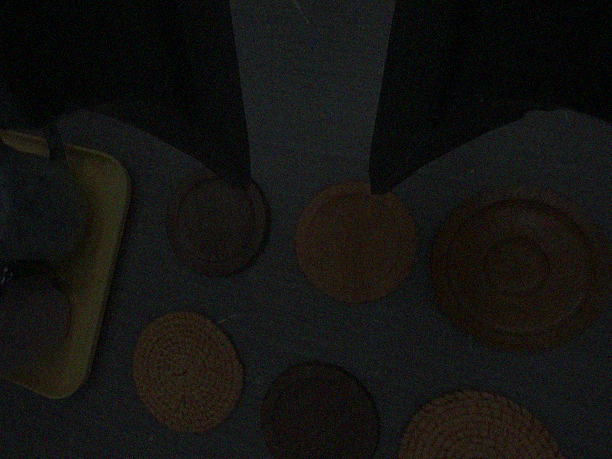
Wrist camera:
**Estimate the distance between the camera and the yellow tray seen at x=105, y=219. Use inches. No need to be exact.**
13 inches.

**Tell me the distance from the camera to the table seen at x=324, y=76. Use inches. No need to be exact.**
11 inches.

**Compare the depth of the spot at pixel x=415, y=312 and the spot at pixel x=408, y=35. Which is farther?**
The spot at pixel x=415, y=312.

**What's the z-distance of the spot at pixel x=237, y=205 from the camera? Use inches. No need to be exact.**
12 inches.

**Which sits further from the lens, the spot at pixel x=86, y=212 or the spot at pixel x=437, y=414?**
The spot at pixel x=86, y=212.

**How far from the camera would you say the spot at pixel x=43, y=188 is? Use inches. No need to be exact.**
11 inches.

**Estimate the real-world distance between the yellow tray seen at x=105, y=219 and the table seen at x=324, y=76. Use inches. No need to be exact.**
9 inches.

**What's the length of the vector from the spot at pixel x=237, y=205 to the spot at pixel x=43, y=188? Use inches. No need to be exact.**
6 inches.

